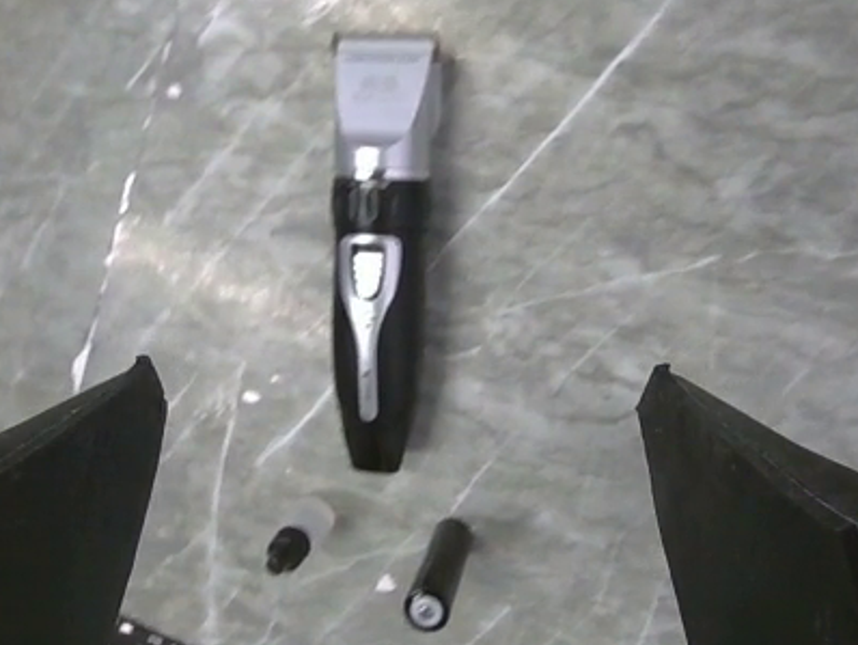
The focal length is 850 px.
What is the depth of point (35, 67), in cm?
39.1
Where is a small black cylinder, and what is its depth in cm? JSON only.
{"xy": [427, 600], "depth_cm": 31.8}
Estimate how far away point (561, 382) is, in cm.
36.6
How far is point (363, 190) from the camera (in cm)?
32.9
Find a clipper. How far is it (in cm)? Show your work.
Pixel: (391, 85)
Endpoints: (383, 471), (389, 37)
Span in pixels = √((389 − 383)² + (471 − 37)²) = 434 px
Physical span ≈ 17.7 cm
Distance from the camera = focal length × physical span / span in pixels = 850 × 17.7 / 434 = 34.7 cm
